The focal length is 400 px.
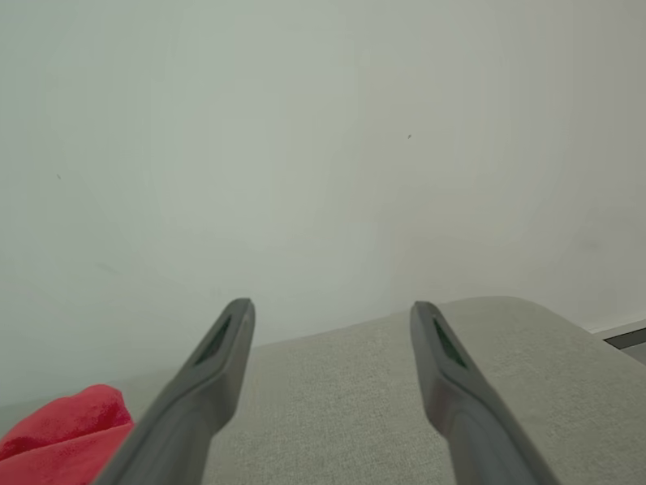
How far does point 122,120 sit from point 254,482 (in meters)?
0.57

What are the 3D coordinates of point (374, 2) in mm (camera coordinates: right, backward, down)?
(77, -629, -357)

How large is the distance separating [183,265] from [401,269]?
37.9 centimetres

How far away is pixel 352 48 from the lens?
639mm

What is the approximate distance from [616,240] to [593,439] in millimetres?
648

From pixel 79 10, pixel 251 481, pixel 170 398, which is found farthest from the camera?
pixel 79 10

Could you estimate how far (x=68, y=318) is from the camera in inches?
27.00

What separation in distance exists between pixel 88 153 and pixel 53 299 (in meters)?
0.25

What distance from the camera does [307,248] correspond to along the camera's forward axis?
696mm

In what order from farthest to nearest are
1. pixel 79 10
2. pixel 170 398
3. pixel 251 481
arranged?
1. pixel 79 10
2. pixel 251 481
3. pixel 170 398

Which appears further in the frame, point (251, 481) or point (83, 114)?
point (83, 114)

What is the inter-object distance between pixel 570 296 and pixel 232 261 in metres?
0.66

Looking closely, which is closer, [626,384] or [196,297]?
[626,384]

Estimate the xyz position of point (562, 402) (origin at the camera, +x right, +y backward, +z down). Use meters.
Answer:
(0.178, -0.278, 0.118)

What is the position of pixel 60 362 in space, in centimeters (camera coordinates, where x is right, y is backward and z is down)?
(-46.7, -70.1, 21.3)

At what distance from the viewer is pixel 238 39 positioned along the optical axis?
624mm

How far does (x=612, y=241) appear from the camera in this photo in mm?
744

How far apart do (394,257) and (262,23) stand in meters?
0.42

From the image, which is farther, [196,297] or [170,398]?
[196,297]

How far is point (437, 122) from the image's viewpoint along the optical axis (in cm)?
67.0

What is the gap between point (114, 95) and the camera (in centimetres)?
62.4

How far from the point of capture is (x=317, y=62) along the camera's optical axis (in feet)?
2.10

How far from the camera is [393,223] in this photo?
699mm
